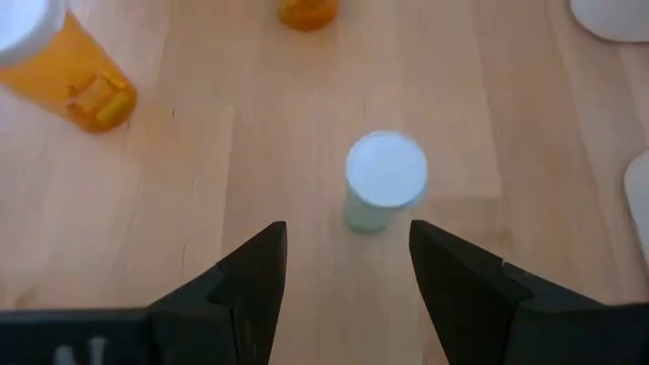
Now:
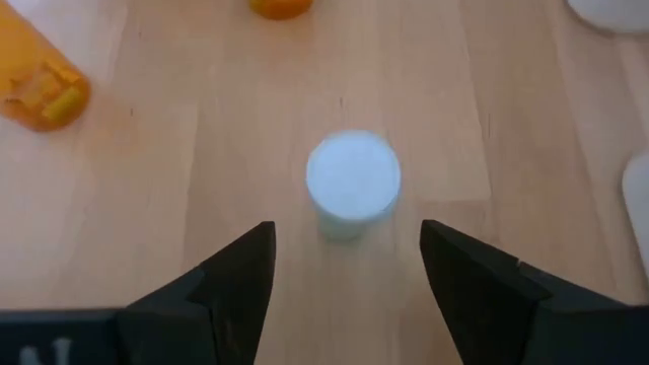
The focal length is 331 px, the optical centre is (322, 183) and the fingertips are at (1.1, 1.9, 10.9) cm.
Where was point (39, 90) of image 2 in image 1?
[94, 96]
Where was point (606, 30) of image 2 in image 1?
[608, 40]
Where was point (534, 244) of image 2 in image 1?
[543, 238]
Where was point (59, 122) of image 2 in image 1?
[110, 124]
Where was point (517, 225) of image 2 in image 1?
[526, 220]
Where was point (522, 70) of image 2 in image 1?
[530, 74]
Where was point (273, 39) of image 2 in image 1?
[301, 48]
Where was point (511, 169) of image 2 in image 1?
[520, 168]
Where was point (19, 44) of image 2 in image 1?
[79, 54]
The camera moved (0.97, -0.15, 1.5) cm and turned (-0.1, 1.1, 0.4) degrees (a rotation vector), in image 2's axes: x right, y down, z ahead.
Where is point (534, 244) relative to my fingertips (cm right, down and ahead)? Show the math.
Match in image 1: (543, 238)
Lens distortion: small
With the camera's turn undone = (543, 238) rotated by (0.1, -1.1, -0.4) degrees = (534, 235)
Disparity in y = 235 − 244 = -9 px, too small to triangulate
Depth ≈ 14.2 cm
Right of the camera = (x − centre x) × depth / focal length = (534 − 322) × 14.2 / 331 = 9.1 cm
Down from the camera = (y − centre y) × depth / focal length = (244 − 183) × 14.2 / 331 = 2.6 cm
Offset = (right, down, depth) − fingertips = (9.1, 2.6, 14.2) − (1.1, 1.9, 10.9) = (8.0, 0.7, 3.3) cm
Between the fingers? no
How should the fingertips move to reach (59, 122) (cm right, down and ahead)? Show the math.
Match in image 1: (110, 124)
Lens distortion: small
With the camera's turn undone = (110, 124) rotated by (0.1, -1.1, -0.4) degrees = (100, 124)
Disparity in x = 100 − 59 = 41 px
Pixels from centre = 100 − 322 = -222 px
Depth = (focal length × move right − pixels from centre × move ahead) / disparity = (331 × 0.97 − (-222) × 1.5) / 41 = (321.07 − (-333)) / 41 = 654.07 / 41 = 16.0 cm
Right of the camera ≈ -12.9 cm
Down from the camera ≈ -3.0 cm
Offset = (right, down, depth) − fingertips = (-12.9, -3.0, 16.0) − (1.1, 1.9, 10.9) = (-14.0, -4.9, 5.1) cm
Between the fingers? no
